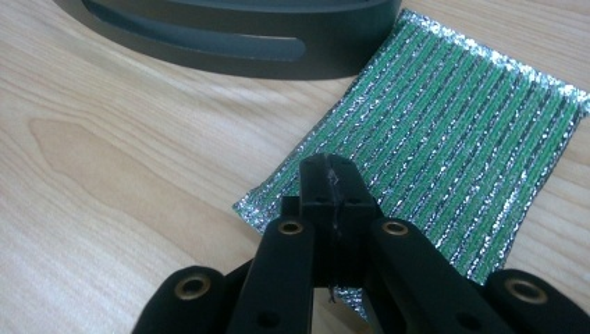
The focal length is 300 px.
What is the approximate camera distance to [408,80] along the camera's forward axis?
0.474 ft

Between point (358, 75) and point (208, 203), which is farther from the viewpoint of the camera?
point (358, 75)

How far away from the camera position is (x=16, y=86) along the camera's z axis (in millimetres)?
154

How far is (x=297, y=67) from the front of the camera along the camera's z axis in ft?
0.486

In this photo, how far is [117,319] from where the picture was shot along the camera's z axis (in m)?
0.109

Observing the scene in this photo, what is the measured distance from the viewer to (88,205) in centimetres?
12.8

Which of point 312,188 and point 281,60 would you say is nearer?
point 312,188

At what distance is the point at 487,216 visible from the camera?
10.1cm

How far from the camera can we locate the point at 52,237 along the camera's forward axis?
0.122 metres

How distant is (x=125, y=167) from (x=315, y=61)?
0.100 meters

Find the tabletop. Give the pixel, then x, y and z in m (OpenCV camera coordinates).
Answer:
(127, 167), at (-0.075, 0.000, 0.135)

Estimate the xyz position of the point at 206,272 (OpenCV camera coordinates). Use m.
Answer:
(-0.018, 0.022, 0.062)

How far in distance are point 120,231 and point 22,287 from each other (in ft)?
0.124

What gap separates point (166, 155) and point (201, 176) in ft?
0.066

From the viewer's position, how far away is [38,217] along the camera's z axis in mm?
125

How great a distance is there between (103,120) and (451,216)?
0.515ft

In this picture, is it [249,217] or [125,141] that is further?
[125,141]

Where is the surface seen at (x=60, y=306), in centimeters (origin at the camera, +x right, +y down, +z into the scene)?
(-8.6, 5.2, 11.1)
